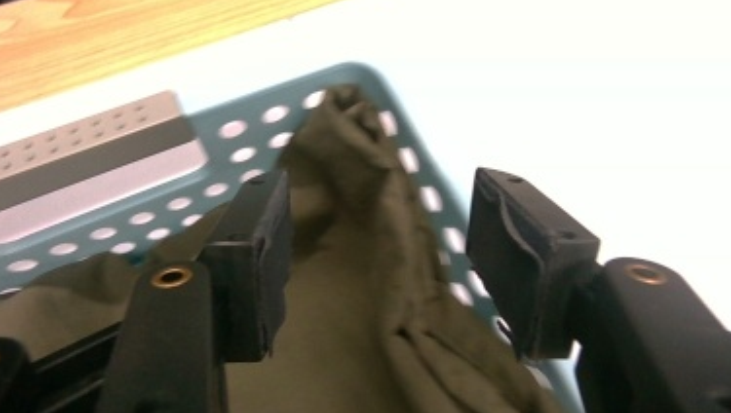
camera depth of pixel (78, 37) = 252 mm
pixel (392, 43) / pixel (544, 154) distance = 105 mm
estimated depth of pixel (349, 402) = 172 mm
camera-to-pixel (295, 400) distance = 172 mm
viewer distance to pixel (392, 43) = 246 mm
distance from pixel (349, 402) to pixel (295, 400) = 23 mm
